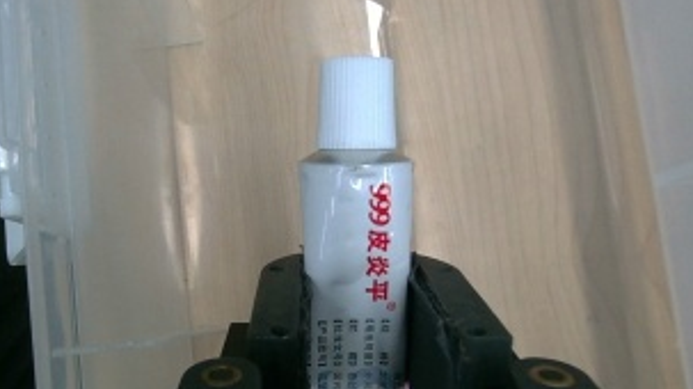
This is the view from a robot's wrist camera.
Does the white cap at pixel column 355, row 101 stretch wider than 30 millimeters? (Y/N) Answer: N.
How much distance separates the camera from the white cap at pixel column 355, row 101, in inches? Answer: 3 inches.
